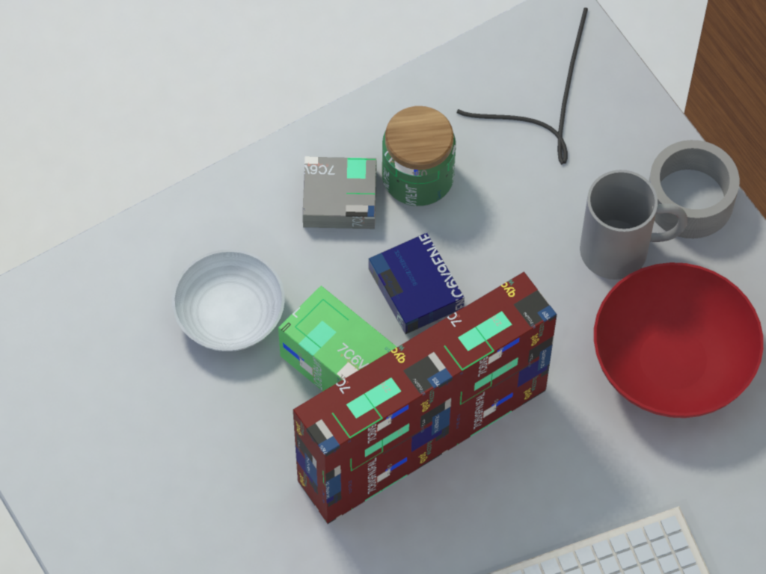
(1) Give me the range from the camera to the box located at (416, 283).
Solution: The camera is 277 centimeters from the box located at (416, 283).
(2) What's the camera's distance to the bowl located at (678, 339)?
Solution: Around 276 centimeters.
(3) What's the depth of the mug located at (622, 223) in this frame?
Solution: I'd say 283 centimeters.
(4) How far is the spot at (693, 114) from where the picture was taken?
Solution: 348 centimeters, roughly.
(5) From the camera, how far is the spot at (602, 340)?
Solution: Its depth is about 273 centimeters.
(6) In this picture, how far from the camera is the spot at (192, 338)?
Solution: The depth is 273 centimeters.
(7) The spot at (743, 358) is how far from the camera?
Solution: 273 centimeters.
